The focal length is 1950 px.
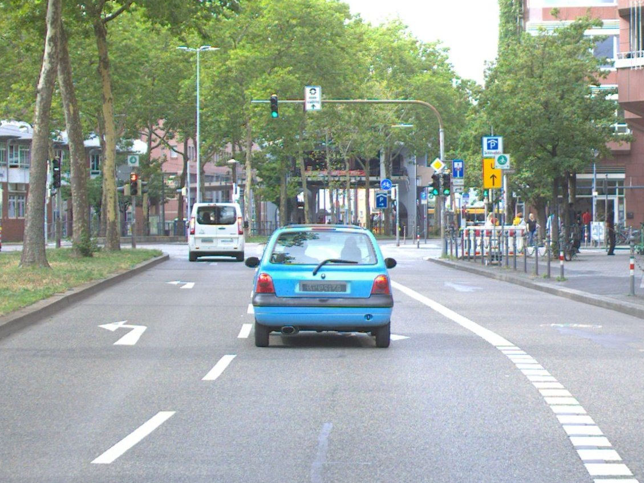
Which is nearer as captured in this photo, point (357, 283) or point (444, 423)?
point (444, 423)

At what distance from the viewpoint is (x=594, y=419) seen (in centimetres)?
1451

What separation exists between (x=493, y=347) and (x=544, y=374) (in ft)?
12.6

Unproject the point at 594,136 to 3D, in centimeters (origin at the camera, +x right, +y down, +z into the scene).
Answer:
(940, -360, 6715)

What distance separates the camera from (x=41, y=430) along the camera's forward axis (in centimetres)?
1369

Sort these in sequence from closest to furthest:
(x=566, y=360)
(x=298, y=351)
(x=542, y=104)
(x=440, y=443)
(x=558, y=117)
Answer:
(x=440, y=443)
(x=566, y=360)
(x=298, y=351)
(x=542, y=104)
(x=558, y=117)

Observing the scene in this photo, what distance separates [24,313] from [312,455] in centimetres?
1397

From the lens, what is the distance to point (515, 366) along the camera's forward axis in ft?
63.2

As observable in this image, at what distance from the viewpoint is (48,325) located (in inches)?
1006

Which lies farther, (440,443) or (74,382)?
(74,382)

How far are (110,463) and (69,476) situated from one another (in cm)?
64

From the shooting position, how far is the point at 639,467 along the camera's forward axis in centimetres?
1183

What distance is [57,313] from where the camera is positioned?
27346 mm

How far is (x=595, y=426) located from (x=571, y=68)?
56.4 m

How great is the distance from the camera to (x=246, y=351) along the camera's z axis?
70.5 feet

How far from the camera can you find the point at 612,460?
12.1 metres

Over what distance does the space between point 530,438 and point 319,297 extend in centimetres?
810

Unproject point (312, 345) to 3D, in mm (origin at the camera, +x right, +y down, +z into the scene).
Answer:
(-107, 1189, 22436)

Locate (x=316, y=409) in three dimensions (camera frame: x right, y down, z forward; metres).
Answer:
(-0.04, 1.29, 15.16)

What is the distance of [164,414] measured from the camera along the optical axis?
14817 mm

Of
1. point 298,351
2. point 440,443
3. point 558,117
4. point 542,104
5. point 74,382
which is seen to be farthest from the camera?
point 558,117

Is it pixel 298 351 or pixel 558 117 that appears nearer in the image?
pixel 298 351

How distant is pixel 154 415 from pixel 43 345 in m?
7.37
